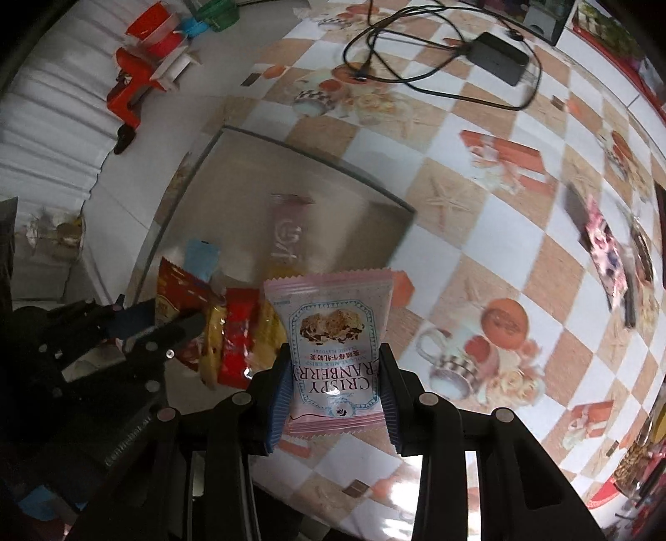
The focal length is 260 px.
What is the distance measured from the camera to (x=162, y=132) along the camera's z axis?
1.04 m

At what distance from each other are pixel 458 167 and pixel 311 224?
14.3 cm

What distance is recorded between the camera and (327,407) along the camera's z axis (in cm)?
10.7

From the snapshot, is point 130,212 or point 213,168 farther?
point 130,212

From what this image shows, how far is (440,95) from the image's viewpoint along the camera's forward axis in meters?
0.20

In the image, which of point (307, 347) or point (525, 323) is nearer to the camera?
point (307, 347)

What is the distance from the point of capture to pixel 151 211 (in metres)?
1.01

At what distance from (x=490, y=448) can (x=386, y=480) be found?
19.8 centimetres

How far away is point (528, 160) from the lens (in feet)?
0.58

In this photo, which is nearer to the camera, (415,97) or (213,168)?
(415,97)

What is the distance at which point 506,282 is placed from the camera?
18.2 centimetres

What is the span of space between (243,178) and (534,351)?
323mm

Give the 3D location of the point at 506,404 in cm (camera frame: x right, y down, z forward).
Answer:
(15.8, 11.2, 17.4)

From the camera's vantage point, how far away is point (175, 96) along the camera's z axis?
1051 mm

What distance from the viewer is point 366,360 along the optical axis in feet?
0.35

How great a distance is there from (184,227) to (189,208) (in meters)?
0.02

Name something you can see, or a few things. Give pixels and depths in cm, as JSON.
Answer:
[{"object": "box", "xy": [386, 208], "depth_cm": 20.3}, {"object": "pink cranberry crisp packet", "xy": [333, 333], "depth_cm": 10.7}]

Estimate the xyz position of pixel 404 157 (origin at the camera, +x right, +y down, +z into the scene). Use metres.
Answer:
(0.064, -0.109, 0.203)
